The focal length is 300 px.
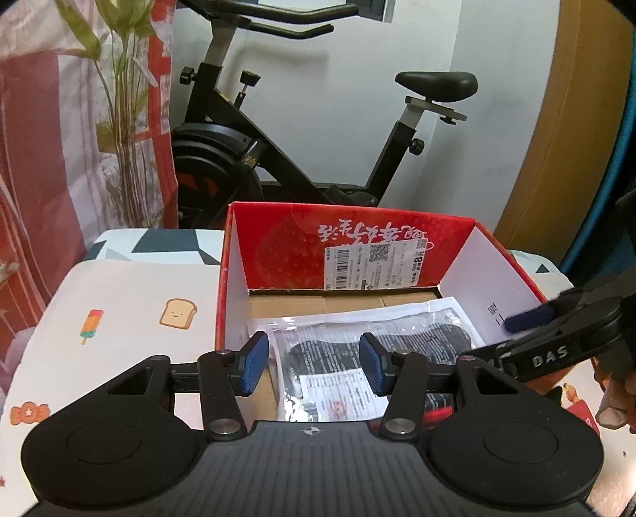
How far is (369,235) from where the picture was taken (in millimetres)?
328

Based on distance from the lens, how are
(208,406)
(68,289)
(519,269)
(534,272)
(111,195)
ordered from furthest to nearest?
(534,272)
(111,195)
(68,289)
(519,269)
(208,406)

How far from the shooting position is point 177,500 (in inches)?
1.41

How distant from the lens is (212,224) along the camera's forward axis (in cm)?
88.1

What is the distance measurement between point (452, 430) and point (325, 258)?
11.29 inches

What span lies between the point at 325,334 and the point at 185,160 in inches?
28.23

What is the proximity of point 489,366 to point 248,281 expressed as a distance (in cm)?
28.8

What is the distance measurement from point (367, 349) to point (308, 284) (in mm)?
231

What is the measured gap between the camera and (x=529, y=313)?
23.0 cm

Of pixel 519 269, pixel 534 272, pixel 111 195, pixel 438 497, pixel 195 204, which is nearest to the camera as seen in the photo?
pixel 438 497

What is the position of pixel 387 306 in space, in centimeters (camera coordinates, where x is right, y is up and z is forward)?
(9.6, -4.9, 37.1)

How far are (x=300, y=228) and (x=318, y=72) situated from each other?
874mm

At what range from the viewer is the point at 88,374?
0.234 m

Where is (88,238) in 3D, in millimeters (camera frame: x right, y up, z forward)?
(-362, 48, 378)

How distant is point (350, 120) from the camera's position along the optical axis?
1010 mm

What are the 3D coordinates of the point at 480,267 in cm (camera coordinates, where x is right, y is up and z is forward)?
(20.9, 0.1, 32.9)

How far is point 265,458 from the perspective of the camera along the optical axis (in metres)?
0.050

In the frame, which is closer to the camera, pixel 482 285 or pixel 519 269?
pixel 519 269

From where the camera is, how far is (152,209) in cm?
59.5

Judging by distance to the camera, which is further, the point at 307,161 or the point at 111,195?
the point at 307,161

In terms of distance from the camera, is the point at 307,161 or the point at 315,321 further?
the point at 307,161

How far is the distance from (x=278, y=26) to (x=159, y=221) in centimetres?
76.5

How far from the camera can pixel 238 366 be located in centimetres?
9.9
